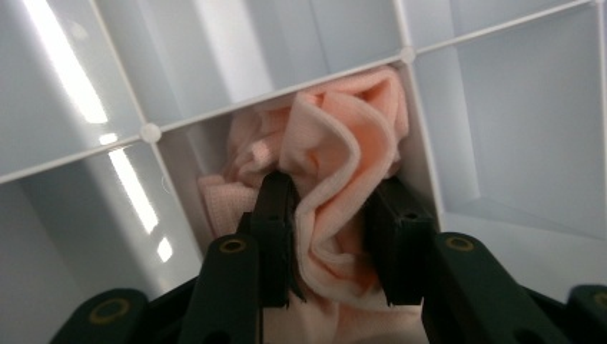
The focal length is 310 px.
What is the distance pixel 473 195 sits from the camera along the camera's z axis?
0.15 m

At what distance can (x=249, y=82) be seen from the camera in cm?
11.4

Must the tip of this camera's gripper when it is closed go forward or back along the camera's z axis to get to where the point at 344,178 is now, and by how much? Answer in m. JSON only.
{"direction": "back", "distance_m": 0.039}

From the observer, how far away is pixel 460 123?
140mm

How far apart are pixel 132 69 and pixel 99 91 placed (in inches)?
0.51

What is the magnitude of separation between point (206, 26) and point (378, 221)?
0.286ft

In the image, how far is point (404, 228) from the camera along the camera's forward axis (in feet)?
0.21

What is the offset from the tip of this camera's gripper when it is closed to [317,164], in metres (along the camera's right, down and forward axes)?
(-0.005, -0.008, -0.036)

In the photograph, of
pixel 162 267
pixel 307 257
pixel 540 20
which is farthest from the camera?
pixel 162 267

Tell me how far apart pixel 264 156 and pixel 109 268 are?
0.274 ft

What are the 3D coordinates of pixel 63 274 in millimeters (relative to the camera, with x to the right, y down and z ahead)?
(-87, 37, 112)

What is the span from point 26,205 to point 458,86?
17.2 centimetres

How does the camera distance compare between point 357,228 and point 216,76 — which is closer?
point 357,228

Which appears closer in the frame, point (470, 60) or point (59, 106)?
point (59, 106)

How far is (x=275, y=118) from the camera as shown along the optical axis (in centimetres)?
8.3

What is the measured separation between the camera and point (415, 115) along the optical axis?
7.7 cm

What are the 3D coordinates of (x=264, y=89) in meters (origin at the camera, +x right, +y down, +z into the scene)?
(-0.014, -0.030, 0.116)

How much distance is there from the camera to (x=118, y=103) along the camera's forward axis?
0.344 ft

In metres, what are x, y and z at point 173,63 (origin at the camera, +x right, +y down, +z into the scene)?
(-0.044, -0.037, 0.107)

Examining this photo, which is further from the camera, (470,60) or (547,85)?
(470,60)

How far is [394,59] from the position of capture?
7.1cm

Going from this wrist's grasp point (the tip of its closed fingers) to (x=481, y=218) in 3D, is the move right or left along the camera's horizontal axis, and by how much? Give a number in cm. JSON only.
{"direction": "right", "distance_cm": 6.9}

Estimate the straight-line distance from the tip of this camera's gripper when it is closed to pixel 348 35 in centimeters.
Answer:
5.9

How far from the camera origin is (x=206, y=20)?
4.21 inches

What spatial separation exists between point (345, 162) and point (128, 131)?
3.13 inches

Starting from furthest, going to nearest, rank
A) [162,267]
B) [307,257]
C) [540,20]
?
[162,267], [540,20], [307,257]
